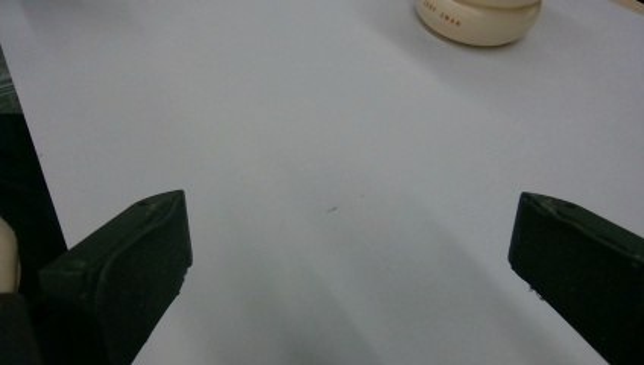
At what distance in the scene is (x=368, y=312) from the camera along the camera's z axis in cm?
15.1

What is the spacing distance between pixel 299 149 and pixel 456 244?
0.103m

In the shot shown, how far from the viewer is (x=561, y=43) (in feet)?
0.936

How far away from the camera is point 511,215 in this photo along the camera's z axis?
0.609 ft

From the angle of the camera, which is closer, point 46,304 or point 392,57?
point 46,304

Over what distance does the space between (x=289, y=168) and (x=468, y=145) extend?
11.6 cm

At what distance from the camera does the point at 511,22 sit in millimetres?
249

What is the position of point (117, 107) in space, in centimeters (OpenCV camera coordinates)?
(-13.2, -4.8, 21.2)

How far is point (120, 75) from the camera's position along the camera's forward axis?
0.229m

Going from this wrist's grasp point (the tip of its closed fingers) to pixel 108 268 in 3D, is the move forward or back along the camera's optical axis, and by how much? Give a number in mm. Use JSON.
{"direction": "back", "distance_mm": 56}

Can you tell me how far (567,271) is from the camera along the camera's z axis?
0.073 m

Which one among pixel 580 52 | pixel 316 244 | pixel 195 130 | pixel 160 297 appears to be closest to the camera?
pixel 160 297

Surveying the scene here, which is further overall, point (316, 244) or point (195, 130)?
point (195, 130)

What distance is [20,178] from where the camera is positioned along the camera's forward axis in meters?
0.181

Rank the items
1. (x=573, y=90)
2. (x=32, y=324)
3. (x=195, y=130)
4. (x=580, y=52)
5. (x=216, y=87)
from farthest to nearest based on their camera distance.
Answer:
(x=580, y=52), (x=573, y=90), (x=216, y=87), (x=195, y=130), (x=32, y=324)

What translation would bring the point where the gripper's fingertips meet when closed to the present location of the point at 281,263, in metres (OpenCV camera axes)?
(-0.028, 0.033, 0.049)

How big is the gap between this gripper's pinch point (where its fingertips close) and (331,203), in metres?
0.070

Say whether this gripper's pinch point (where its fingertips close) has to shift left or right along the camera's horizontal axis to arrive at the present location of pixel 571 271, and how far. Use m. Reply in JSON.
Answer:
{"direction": "right", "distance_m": 0.046}

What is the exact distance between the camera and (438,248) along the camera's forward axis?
0.171 metres

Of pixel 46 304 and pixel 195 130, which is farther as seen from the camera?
pixel 195 130

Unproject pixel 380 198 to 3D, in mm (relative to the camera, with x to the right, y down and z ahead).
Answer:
(33, 9, 186)

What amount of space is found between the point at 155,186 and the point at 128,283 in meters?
0.134

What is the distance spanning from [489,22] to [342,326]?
0.242 metres

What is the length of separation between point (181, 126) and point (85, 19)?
151 millimetres

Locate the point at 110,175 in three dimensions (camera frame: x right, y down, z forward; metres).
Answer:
(-0.118, -0.004, 0.183)

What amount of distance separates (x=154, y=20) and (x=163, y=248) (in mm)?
264

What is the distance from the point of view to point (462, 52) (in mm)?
270
